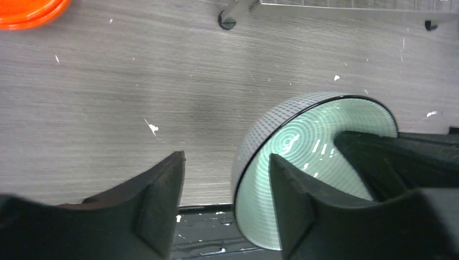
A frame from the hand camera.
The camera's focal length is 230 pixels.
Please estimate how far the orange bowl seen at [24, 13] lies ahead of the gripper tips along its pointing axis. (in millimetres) 109 mm.
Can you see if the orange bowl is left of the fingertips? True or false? True.
